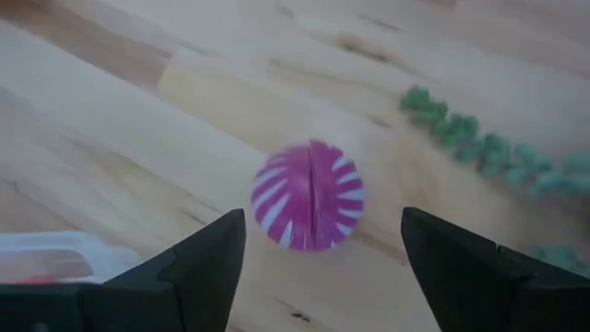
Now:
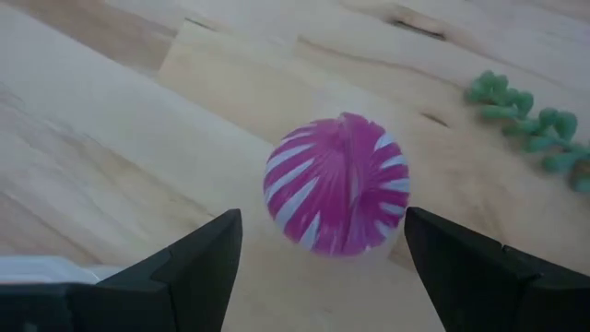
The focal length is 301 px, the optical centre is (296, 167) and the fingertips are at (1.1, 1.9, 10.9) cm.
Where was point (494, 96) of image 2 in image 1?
[421, 105]
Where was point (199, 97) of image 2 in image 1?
[193, 109]
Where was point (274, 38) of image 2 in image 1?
[252, 60]
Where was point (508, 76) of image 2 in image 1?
[429, 88]
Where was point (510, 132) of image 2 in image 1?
[433, 131]
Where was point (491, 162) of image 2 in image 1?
[421, 155]
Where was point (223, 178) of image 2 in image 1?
[217, 175]
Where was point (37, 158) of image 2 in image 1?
[51, 160]
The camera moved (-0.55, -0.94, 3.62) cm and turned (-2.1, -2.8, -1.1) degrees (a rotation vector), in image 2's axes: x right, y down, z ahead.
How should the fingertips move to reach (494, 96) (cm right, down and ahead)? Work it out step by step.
In image 1: (421, 105)
Lens distortion: small
With the camera's turn undone = (421, 105) rotated by (2.1, 2.8, 1.1) degrees = (441, 95)
Parallax in x = 441 - 494 = -53 px
Pixels from centre = 441 - 296 = 145 px
Depth = (focal length * move right - pixels from centre * move ahead) / parallax = (301 * (-0.55) - 145 * 3.62) / (-53) = (-165.55 - 524.9) / (-53) = -690.45 / (-53) = 13.0 cm
Right of the camera: about 8.7 cm
Down from the camera: about -3.1 cm
Offset = (right, down, depth) - fingertips = (8.7, -3.1, 13.0) - (1.1, 1.9, 10.9) = (7.6, -5.0, 2.1) cm
Between the fingers? no
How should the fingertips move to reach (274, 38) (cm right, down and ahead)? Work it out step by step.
In image 1: (252, 60)
Lens distortion: small
With the camera's turn undone = (252, 60) rotated by (2.1, 2.8, 1.1) degrees = (269, 47)
Parallax in y = 47 - 38 = 9 px, too small to triangulate
Depth by eye: about 15.2 cm
Right of the camera = (x - centre x) * depth / focal length = (274 - 296) * 15.2 / 301 = -1.1 cm
Down from the camera = (y - centre y) * depth / focal length = (38 - 167) * 15.2 / 301 = -6.5 cm
Offset = (right, down, depth) - fingertips = (-1.1, -6.5, 15.2) - (1.1, 1.9, 10.9) = (-2.2, -8.4, 4.3) cm
Between the fingers? no
